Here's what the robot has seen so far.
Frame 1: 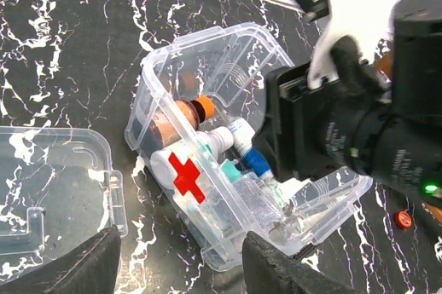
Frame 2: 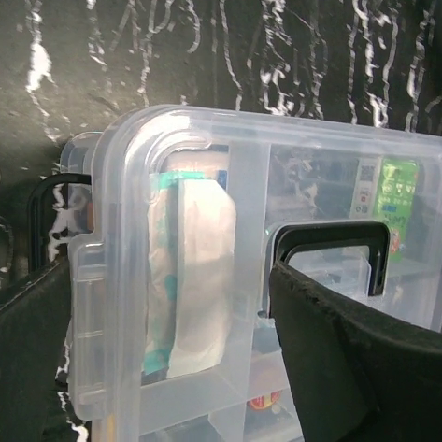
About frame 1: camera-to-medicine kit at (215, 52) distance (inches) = 14
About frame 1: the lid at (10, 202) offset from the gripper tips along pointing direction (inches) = 5
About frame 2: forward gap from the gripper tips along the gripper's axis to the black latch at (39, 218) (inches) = 3
